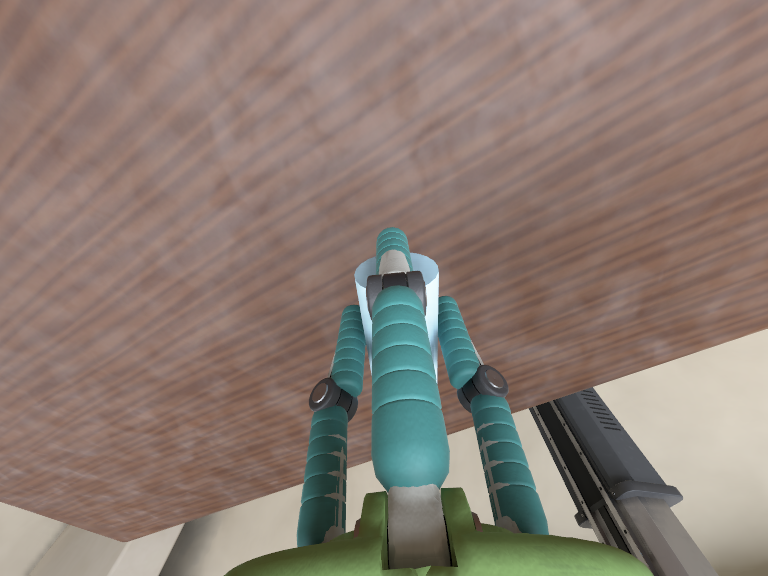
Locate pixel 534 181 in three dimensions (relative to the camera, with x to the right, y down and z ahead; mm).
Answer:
(123, -87, 227)

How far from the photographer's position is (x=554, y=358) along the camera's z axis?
33.2 centimetres

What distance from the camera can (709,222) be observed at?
243mm

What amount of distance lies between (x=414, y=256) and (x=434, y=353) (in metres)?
0.047

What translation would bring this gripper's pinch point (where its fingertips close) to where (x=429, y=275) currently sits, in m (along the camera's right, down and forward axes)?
(0.012, -0.012, -0.020)

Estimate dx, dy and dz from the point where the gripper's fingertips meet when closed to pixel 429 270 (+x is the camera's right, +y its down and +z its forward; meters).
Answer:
(0.012, -0.015, -0.017)

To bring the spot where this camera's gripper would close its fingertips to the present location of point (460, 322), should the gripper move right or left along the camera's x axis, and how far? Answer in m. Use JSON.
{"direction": "right", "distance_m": 0.029}

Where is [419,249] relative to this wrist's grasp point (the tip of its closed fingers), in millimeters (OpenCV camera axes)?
(27, -44, 128)

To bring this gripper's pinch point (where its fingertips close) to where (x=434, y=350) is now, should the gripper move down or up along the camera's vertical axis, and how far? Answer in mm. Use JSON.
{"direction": "down", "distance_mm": 22}

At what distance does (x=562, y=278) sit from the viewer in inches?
10.80

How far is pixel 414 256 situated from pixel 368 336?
42 millimetres

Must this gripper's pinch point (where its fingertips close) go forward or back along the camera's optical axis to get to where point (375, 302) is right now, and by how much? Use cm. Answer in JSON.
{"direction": "back", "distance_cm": 6.0}

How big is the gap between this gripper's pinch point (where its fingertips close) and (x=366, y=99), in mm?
159

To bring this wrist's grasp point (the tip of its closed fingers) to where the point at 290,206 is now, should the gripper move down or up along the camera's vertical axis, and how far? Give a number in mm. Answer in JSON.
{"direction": "up", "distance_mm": 78}

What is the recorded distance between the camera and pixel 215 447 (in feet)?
1.466

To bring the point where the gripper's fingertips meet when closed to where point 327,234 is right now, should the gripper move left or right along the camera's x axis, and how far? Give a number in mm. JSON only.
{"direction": "left", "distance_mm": 58}

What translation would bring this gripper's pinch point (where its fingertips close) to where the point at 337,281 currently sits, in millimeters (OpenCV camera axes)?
(-54, -14, 147)

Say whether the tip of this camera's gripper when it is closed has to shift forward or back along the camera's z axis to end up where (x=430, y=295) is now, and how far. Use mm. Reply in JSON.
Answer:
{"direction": "back", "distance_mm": 22}

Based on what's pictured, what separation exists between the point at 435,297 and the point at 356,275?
35mm

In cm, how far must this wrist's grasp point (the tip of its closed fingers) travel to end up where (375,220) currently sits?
13.3
